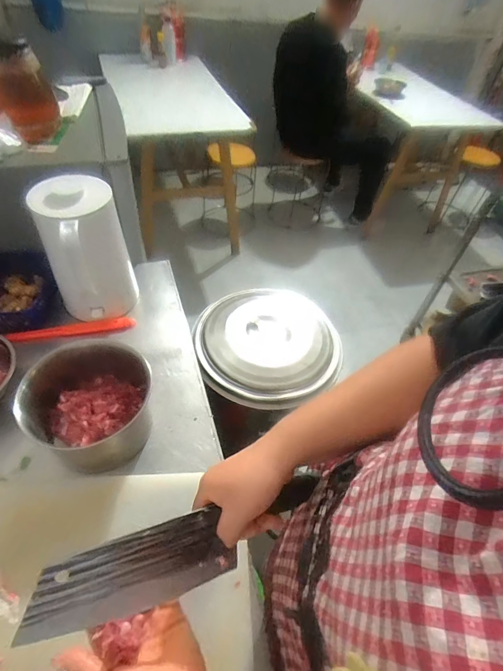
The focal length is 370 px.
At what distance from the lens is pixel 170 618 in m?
0.37

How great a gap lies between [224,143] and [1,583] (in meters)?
2.13

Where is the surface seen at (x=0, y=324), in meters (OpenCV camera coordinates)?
(-0.479, -0.021, 0.714)

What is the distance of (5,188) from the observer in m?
0.69

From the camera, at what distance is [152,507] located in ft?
1.71

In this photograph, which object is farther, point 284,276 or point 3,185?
point 284,276

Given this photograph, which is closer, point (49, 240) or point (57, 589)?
point (57, 589)

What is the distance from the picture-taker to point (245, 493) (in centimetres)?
35.1

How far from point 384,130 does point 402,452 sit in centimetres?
242.8

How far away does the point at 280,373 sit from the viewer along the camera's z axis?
2.866 ft

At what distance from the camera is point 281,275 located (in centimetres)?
221.9

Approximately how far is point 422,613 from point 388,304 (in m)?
2.03

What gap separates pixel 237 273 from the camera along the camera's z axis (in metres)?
2.09

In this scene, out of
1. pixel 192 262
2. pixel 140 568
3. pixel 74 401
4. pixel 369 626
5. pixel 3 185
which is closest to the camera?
pixel 369 626

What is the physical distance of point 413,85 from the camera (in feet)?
7.35

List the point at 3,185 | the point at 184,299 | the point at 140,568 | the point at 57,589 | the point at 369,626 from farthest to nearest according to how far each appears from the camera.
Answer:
the point at 184,299, the point at 3,185, the point at 140,568, the point at 57,589, the point at 369,626

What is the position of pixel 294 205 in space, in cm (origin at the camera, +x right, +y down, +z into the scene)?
(31.9, -96.6, 278.5)

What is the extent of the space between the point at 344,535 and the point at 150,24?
8.670 ft

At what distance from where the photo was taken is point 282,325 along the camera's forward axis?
97.0 cm

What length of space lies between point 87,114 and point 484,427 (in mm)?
1007

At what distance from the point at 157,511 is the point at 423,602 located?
1.415 feet

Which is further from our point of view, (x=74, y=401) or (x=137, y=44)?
(x=137, y=44)

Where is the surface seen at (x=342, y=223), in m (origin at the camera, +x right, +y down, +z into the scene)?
(0.636, -0.781, 2.609)
